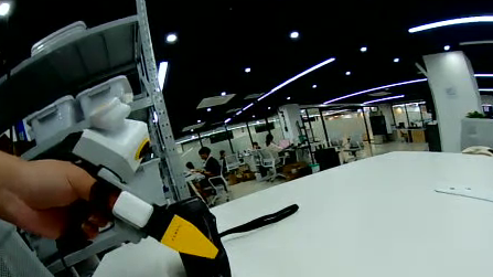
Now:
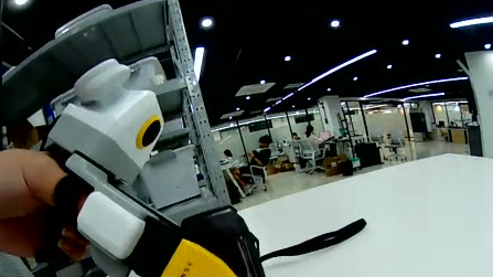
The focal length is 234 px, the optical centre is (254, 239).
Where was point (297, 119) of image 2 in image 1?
[257, 129]
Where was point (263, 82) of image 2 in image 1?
[223, 93]
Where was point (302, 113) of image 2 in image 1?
[262, 122]
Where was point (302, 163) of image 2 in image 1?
[263, 172]
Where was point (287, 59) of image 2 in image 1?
[247, 70]
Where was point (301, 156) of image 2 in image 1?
[262, 164]
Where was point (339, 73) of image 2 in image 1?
[298, 81]
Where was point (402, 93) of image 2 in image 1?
[361, 97]
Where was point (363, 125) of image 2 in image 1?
[322, 131]
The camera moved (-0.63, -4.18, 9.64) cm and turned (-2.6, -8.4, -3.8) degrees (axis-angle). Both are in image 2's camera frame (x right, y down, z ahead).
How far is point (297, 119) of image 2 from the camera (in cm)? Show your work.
Match in image 1: (257, 129)
Lens distortion: too large to triangulate
Depth ≈ 521.4 cm
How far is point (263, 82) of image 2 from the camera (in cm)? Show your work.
Match in image 1: (223, 93)
Lens distortion: too large to triangulate
Depth ≈ 446.7 cm
